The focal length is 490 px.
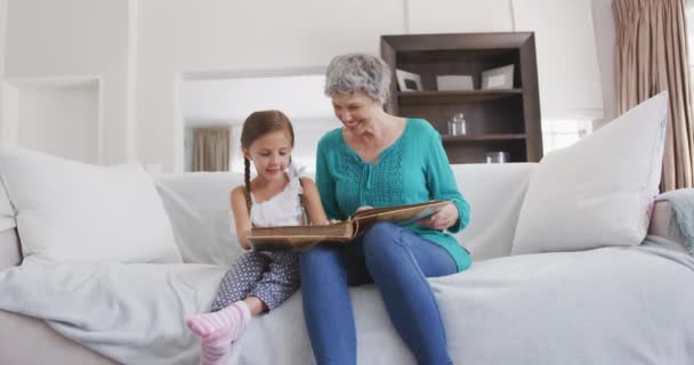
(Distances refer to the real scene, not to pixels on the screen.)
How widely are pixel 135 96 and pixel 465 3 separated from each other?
2.63 m

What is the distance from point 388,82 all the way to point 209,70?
271cm

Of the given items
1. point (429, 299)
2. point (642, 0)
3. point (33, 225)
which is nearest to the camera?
point (429, 299)

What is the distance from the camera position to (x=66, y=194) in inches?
55.7

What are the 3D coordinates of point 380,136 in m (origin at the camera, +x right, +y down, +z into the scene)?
(0.10, -0.14, 1.49)

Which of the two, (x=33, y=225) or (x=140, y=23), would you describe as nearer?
(x=33, y=225)

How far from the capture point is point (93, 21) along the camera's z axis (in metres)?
3.78

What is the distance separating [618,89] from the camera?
11.7 ft

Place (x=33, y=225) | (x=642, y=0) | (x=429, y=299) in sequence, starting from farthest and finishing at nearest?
(x=642, y=0) → (x=33, y=225) → (x=429, y=299)

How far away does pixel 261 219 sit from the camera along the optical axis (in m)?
1.41

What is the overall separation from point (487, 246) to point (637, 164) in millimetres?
596

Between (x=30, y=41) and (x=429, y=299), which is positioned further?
(x=30, y=41)

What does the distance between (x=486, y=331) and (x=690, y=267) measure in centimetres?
51

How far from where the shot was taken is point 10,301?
1.13 metres

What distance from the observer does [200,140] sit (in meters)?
8.27

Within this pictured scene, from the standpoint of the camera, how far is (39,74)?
377 cm

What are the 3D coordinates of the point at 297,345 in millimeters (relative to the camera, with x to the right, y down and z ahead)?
(-110, 359, 1084)

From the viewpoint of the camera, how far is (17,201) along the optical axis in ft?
4.49

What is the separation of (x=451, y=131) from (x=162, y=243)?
2431mm

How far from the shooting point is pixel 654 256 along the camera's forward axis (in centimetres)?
119

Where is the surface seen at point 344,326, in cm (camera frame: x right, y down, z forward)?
(-1, 30, 102)

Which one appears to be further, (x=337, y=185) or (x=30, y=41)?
(x=30, y=41)

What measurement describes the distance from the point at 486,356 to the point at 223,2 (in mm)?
3552
